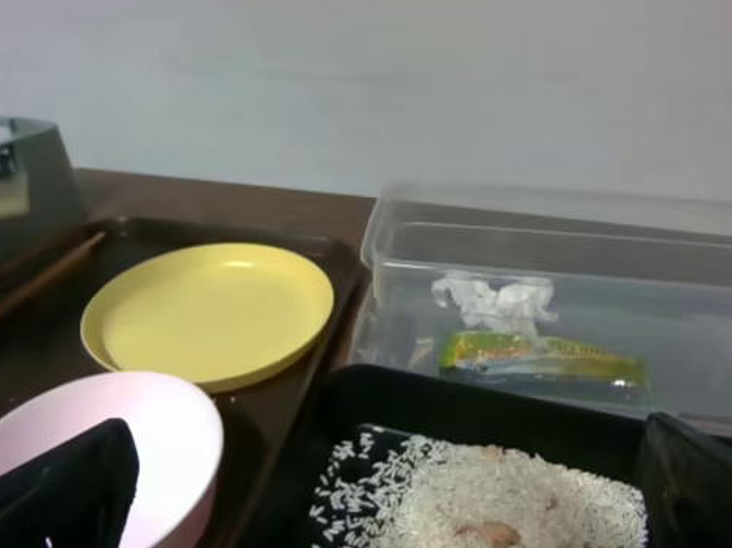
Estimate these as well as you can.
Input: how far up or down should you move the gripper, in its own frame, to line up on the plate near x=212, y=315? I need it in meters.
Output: Move the gripper 0.124 m down.
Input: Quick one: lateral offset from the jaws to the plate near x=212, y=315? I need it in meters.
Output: From here, 0.132 m to the left.
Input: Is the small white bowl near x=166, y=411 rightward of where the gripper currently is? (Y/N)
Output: N
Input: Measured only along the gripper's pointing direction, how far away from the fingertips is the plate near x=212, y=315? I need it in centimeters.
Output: The plate near x=212, y=315 is 28.0 cm ahead.
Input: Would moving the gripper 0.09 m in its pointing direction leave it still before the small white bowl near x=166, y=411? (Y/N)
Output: Y
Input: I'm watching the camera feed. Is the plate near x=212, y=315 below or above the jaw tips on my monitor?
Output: The plate near x=212, y=315 appears above the jaw tips in the picture.
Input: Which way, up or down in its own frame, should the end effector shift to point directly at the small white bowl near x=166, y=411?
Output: You'd move down.
